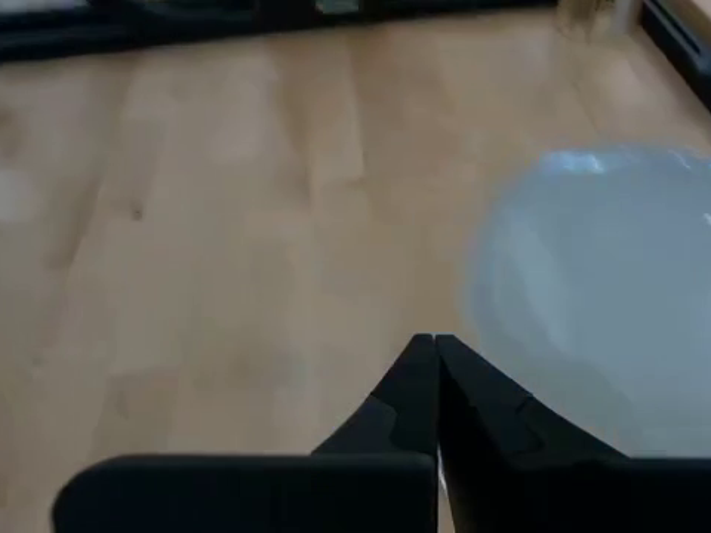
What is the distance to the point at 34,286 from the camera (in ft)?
1.14

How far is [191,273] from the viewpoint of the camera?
0.34 meters

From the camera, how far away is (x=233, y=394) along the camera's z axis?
28.7 centimetres

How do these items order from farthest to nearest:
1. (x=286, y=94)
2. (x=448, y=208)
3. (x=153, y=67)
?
(x=153, y=67) > (x=286, y=94) > (x=448, y=208)

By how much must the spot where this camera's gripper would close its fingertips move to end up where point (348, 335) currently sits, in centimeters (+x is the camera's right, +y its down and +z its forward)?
(-2.2, 2.4, 19.4)

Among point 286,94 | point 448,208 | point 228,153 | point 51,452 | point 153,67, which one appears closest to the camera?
point 51,452

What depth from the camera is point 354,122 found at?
422 millimetres

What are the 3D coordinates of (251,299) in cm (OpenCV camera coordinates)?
(-6.8, 2.2, 32.4)

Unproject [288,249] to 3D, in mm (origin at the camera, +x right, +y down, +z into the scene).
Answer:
(-47, -12, 346)

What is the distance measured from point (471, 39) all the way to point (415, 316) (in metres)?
0.33

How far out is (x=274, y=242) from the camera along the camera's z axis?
0.35 m

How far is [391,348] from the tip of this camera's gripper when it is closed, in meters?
0.19

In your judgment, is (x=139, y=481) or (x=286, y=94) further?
(x=286, y=94)

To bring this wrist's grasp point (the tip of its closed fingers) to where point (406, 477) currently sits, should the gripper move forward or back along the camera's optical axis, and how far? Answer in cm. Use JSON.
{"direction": "back", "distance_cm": 7.3}

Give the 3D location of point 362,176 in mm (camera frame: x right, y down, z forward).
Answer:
(6, -70, 382)

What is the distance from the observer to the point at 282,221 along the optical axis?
0.36m

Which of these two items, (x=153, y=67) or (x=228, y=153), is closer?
(x=228, y=153)

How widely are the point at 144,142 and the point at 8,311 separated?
17.2cm

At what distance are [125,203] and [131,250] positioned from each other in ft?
0.16

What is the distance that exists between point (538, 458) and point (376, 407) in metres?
0.02

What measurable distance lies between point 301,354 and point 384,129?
0.21m

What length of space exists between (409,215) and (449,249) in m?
0.04

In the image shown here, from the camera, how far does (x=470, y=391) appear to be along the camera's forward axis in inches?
2.97

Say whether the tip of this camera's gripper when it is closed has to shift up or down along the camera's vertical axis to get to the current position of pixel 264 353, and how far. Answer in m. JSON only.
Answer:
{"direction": "down", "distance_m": 0.034}

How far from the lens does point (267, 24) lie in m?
0.51

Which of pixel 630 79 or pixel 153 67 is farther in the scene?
pixel 153 67

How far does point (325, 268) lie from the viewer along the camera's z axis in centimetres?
33.3
